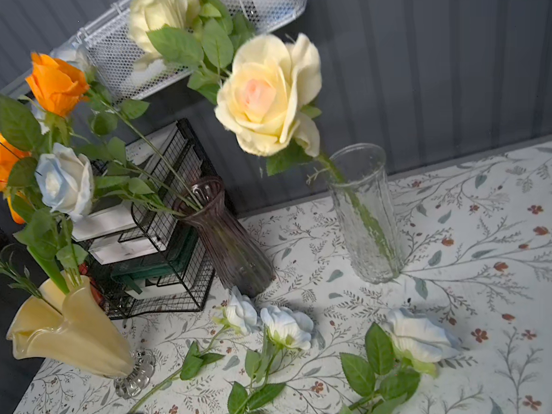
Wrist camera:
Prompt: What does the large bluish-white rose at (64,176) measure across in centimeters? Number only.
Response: 7.7

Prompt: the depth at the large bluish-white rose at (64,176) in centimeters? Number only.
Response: 35.9

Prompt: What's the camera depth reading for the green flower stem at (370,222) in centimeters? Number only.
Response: 42.6

